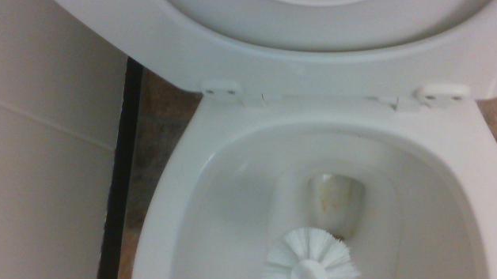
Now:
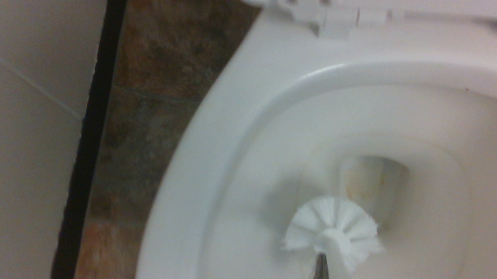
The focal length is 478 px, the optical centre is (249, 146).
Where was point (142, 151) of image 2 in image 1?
hidden
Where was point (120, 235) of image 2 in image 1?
hidden
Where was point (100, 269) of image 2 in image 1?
hidden
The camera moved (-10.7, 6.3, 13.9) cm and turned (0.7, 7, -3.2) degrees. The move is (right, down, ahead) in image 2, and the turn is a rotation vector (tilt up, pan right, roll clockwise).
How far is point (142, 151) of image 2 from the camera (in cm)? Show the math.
Same point in image 1: hidden, so can't triangulate
Depth by eye ≈ 67.7 cm
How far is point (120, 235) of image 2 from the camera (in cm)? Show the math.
Same point in image 1: hidden, so can't triangulate
Depth by eye ≈ 65.5 cm
